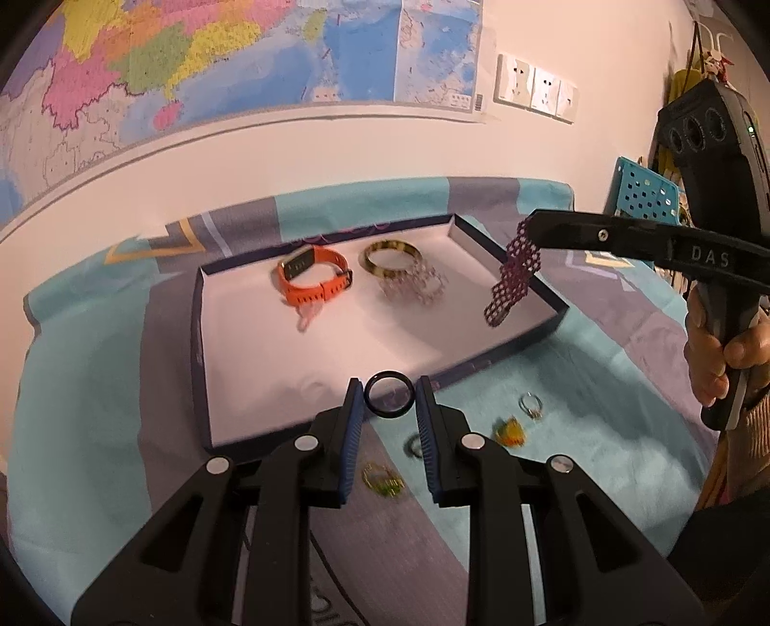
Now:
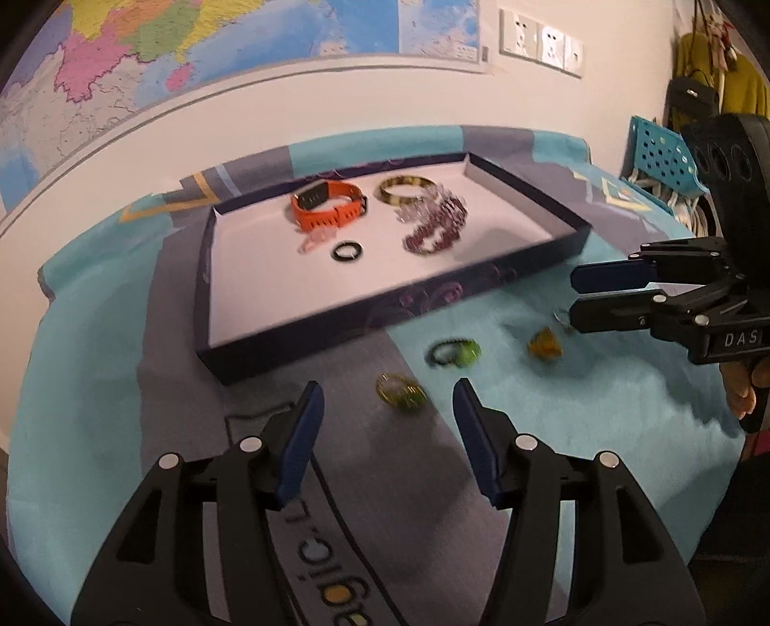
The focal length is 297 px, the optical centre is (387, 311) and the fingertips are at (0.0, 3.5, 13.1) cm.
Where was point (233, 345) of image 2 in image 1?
[234, 444]
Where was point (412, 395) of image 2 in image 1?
[393, 487]
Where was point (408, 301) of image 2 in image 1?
[390, 400]
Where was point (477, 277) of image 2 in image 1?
[453, 374]
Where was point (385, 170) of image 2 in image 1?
[371, 234]
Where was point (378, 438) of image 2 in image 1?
[364, 519]
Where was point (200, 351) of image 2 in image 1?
[204, 447]
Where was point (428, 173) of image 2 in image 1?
[412, 236]
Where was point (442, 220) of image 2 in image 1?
[423, 299]
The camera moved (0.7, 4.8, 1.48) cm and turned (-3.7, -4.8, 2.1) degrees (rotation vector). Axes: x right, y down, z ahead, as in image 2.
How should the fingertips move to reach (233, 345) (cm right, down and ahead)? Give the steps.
Same point in image 1: (234, 444)
Lens distortion: too large to triangulate
Depth by eye ≈ 12.7 cm
Right of the camera ≈ -7.4 cm
Down from the camera ≈ 1.6 cm
From the fingertips = (right, down, depth) - fingertips = (-7.4, 1.6, 12.7) - (0.0, 3.5, 13.1) = (-7.4, -1.9, -0.4) cm
Would closing now pinch that exact spot? no
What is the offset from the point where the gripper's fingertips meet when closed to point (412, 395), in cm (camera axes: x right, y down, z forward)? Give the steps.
Same point in image 1: (393, 487)
Lens distortion: too large to triangulate
Depth by eye ≈ 13.4 cm
Right of the camera = (x - centre x) × depth / focal length = (412 - 387) × 13.4 / 297 = 1.1 cm
Down from the camera = (y - centre y) × depth / focal length = (395 - 311) × 13.4 / 297 = 3.8 cm
From the fingertips = (right, down, depth) - fingertips = (1.1, 3.8, 13.4) - (0.0, 3.5, 13.1) = (1.1, 0.3, 0.3) cm
Would closing now pinch that exact spot? yes
